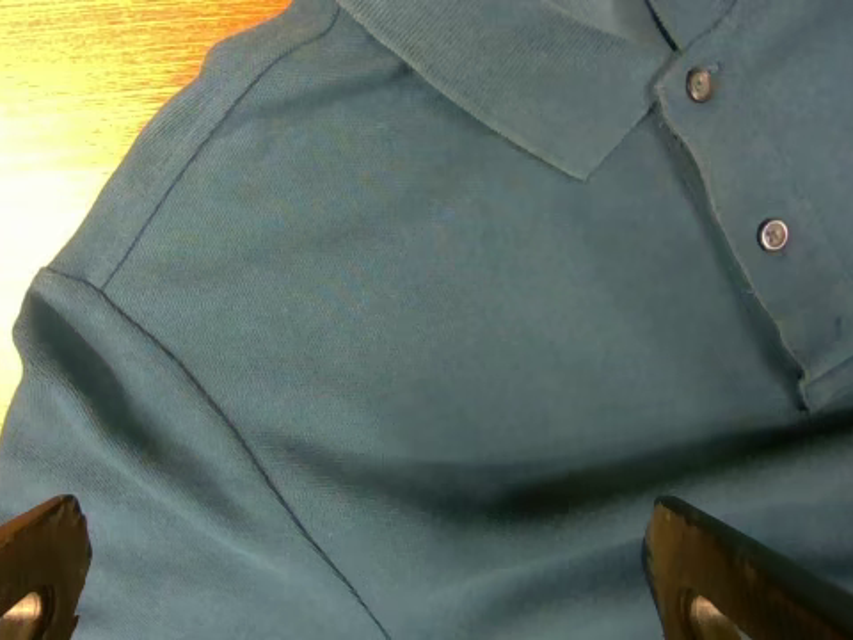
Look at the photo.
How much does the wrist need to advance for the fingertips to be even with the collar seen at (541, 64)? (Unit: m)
Estimated 0.14 m.

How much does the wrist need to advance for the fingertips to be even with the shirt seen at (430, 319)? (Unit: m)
Estimated 0.12 m.

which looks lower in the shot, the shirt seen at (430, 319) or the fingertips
In the shot, the fingertips appear lower than the shirt seen at (430, 319).

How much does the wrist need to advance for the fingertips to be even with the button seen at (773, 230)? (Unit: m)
Estimated 0.11 m.

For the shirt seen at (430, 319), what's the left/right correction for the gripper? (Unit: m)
It's 0.02 m to the right.

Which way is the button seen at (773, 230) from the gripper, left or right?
right

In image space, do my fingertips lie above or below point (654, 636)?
In the camera image, the fingertips are above point (654, 636).

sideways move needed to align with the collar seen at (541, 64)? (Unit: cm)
6 cm to the right or so.

